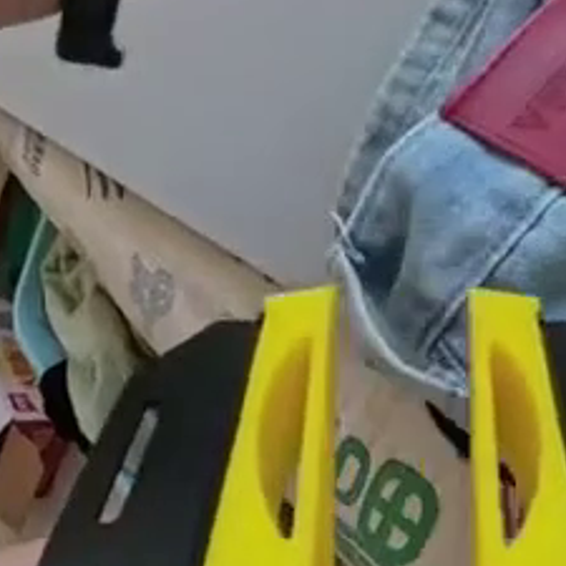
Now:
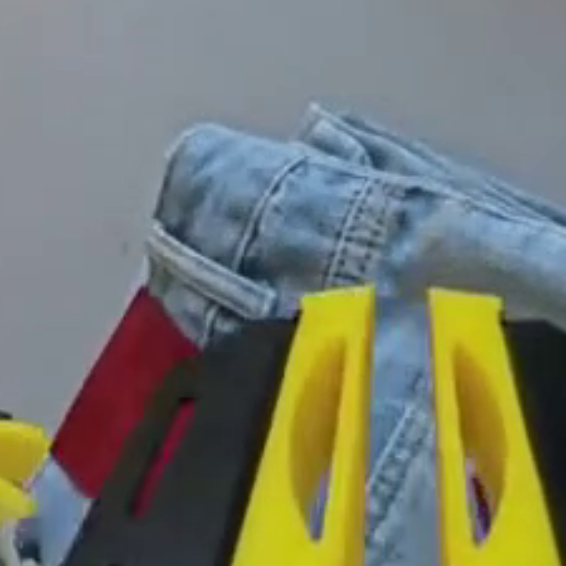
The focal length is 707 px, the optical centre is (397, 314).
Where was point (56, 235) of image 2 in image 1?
out of view
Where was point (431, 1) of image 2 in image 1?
out of view
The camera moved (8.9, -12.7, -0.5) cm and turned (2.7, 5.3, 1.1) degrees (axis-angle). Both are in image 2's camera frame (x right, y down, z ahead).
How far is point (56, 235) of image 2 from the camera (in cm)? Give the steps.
In image 1: out of view, so can't triangulate
Depth by eye ~ 40.6 cm
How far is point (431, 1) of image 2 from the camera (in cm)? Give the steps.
In image 1: out of view, so can't triangulate
Depth by eye ~ 29.7 cm
